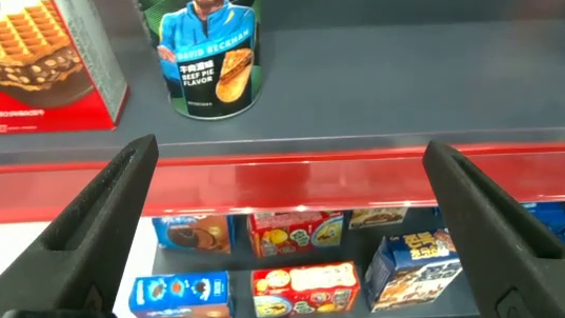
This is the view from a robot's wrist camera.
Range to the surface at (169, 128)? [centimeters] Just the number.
21.1
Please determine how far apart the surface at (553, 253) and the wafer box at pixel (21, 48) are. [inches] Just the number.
9.0
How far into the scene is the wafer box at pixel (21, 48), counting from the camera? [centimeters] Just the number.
16.8
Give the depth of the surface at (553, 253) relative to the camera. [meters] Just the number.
0.082
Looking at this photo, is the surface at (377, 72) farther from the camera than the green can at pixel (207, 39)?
Yes
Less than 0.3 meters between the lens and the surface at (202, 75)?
Yes
